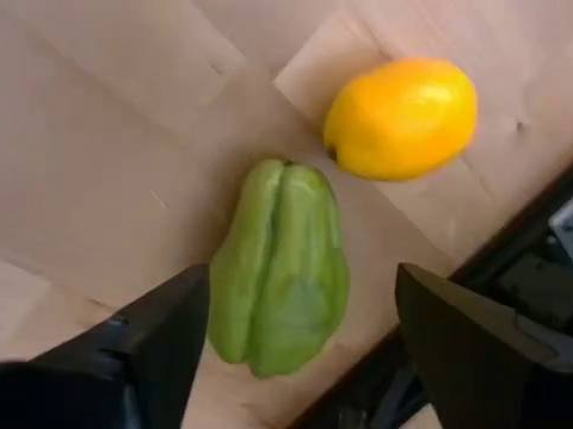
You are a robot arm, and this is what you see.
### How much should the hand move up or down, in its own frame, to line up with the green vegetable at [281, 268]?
Down by 2.1cm

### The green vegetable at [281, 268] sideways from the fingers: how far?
Left by 0.8cm

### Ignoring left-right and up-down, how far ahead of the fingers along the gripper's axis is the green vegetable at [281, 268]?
Roughly 4.6cm

